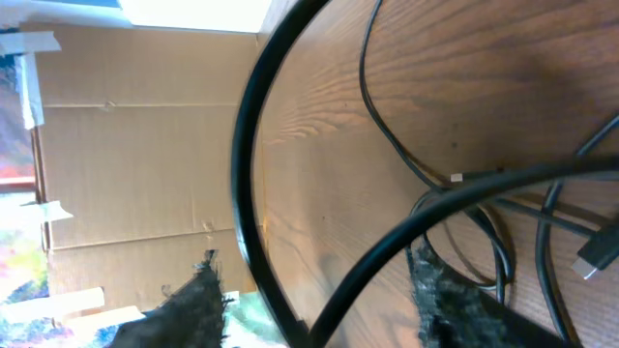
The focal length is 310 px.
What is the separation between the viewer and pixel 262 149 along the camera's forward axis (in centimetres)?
96.0

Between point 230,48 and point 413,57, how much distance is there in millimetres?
790

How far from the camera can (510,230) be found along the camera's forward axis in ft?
0.611

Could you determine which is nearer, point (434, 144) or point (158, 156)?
point (434, 144)

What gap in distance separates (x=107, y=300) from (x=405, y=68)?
0.943 metres

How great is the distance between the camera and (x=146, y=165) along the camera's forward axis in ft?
2.824

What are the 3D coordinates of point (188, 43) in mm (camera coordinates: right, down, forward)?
(-339, -368, 894)

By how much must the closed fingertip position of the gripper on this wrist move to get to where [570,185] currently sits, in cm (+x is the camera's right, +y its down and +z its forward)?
(13.1, -2.9, 5.9)

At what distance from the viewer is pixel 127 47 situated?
33.36 inches

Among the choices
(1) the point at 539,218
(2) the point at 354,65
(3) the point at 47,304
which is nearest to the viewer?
(1) the point at 539,218

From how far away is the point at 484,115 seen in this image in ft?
0.655

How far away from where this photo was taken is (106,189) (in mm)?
833

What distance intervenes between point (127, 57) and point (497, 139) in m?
0.940

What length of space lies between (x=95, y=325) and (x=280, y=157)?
67.4cm

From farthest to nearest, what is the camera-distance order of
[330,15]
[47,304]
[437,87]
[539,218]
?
1. [47,304]
2. [330,15]
3. [437,87]
4. [539,218]

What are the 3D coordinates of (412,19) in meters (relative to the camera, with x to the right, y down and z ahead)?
(0.089, -0.128, 0.261)

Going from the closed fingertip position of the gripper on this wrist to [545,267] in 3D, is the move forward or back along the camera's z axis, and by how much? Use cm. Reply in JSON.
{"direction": "forward", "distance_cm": 7.2}

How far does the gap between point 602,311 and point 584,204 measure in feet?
0.164

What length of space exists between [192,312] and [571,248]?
0.585 ft

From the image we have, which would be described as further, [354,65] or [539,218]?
[354,65]

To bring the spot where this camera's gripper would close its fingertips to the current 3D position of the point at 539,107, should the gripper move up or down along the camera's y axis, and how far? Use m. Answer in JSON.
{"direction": "up", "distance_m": 0.070}

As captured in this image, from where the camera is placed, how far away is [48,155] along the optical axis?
2.615 feet

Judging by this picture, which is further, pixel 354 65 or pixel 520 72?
pixel 354 65

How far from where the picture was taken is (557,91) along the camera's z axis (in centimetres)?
15.7

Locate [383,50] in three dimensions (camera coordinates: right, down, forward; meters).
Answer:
(0.075, -0.119, 0.306)

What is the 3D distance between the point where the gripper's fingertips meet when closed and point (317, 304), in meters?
0.483

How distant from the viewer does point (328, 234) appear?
474mm
